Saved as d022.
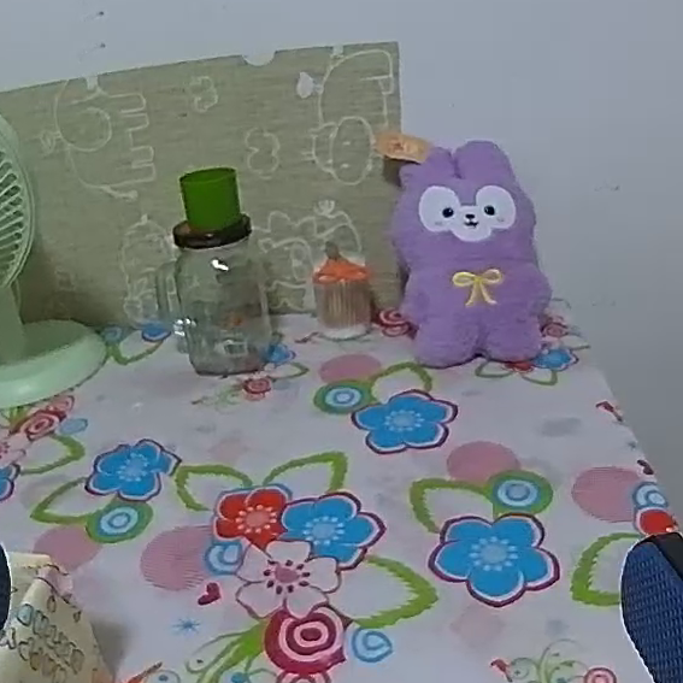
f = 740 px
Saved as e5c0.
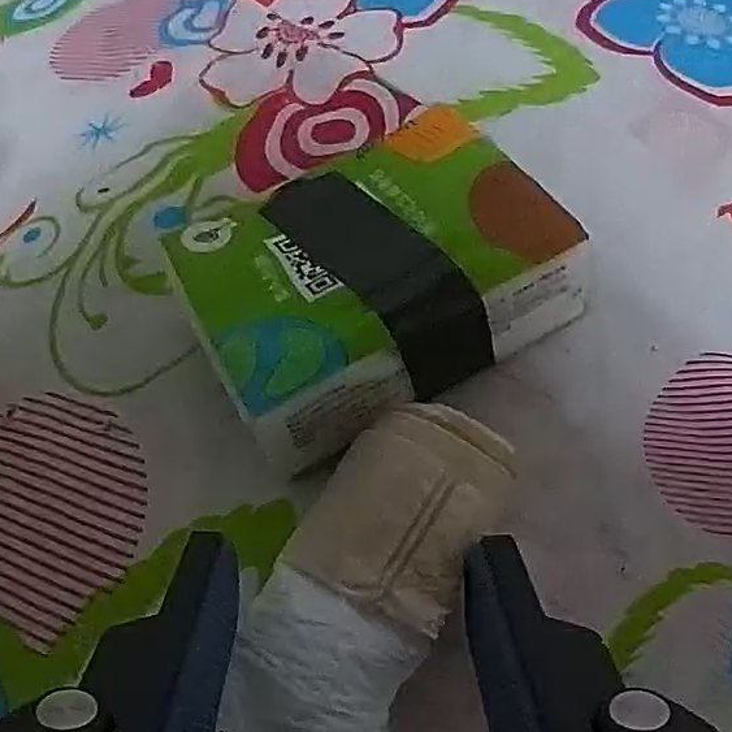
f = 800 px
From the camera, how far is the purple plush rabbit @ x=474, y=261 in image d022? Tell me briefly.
Maybe 65.7 cm.
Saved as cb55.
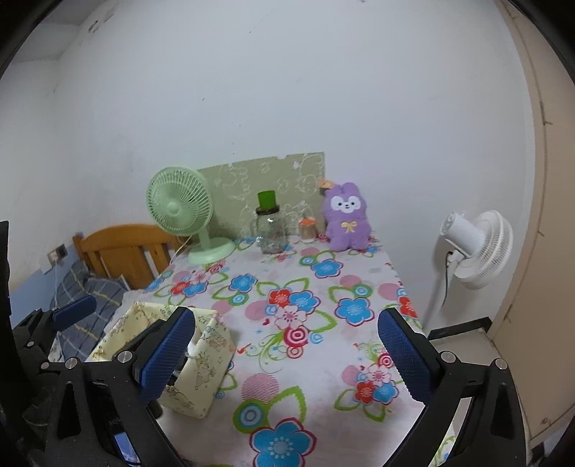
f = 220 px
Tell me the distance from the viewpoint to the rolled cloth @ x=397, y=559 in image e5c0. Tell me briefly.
Looks like 11.9 cm.
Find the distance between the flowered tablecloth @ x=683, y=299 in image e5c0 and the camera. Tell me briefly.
Roughly 15.9 cm.
